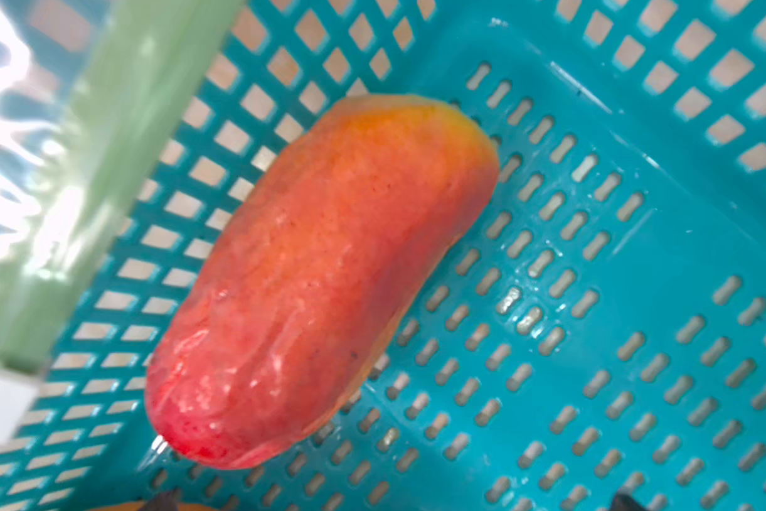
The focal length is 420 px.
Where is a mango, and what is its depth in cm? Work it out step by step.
Location: (371, 194)
Opposite edges: (188, 457), (435, 101)
Span in the image = √((435 − 188)² + (457 − 101)²) = 433 px
Physical span ≈ 10.6 cm
Depth = focal length × physical span ÷ span in the image = 420 × 10.6 ÷ 433 = 10.3 cm
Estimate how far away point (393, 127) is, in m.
0.106
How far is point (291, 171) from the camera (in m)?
0.108
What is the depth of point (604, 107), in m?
0.127
